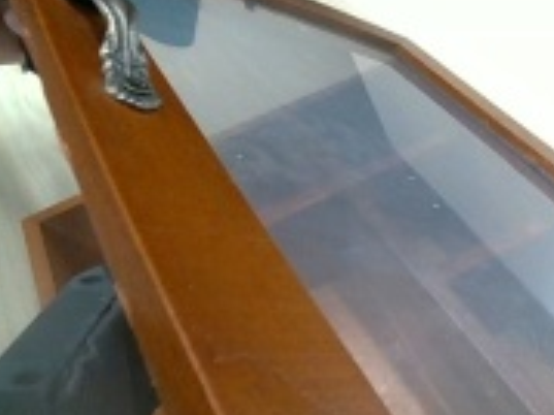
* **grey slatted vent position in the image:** can't see any grey slatted vent
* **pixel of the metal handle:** (119, 41)
